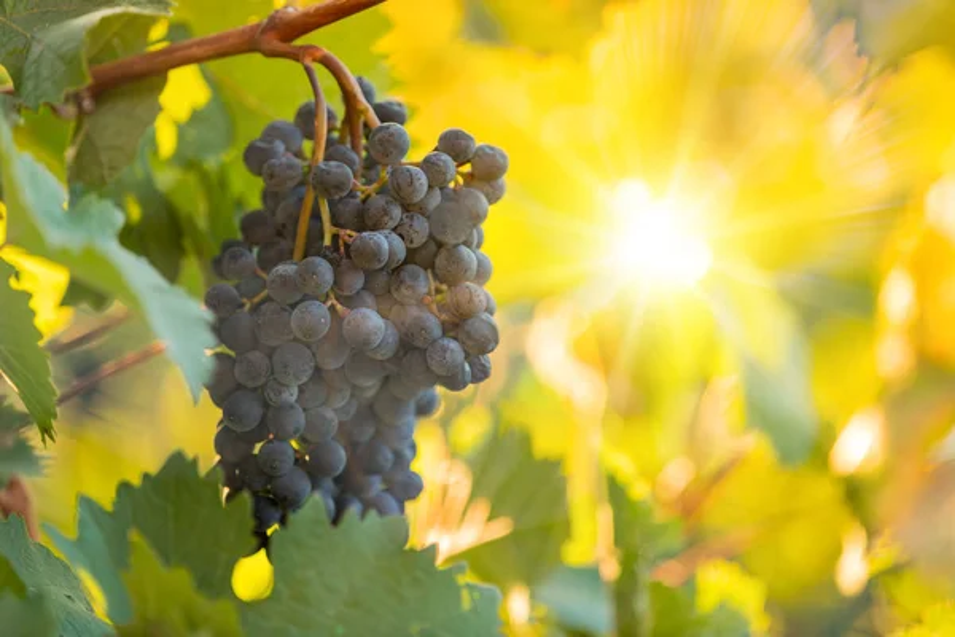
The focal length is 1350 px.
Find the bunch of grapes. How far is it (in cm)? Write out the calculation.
Position in the image: (349, 314)
Edge pixels: (282, 521), (403, 107)
Span in the image = √((403 - 282)² + (521 - 107)²) = 431 px
True span ≈ 15.9 cm
Distance = focal length · true span / span in the image = 1350 · 15.9 / 431 = 49.8 cm
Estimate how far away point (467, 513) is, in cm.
68.9
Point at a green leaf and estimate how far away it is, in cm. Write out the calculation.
Position in the image: (166, 529)
Edge pixels: (59, 548), (250, 516)
Span in the image = √((250 - 59)² + (548 - 516)²) = 194 px
True span ≈ 7.1 cm
Distance = focal length · true span / span in the image = 1350 · 7.1 / 194 = 49.4 cm
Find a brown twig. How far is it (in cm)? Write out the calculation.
Position in the image: (110, 371)
Edge pixels: (56, 400), (163, 343)
Span in the image = √((163 - 56)² + (400 - 343)²) = 121 px
True span ≈ 5.8 cm
Distance = focal length · true span / span in the image = 1350 · 5.8 / 121 = 64.7 cm
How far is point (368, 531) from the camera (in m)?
0.48
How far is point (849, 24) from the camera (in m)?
0.80
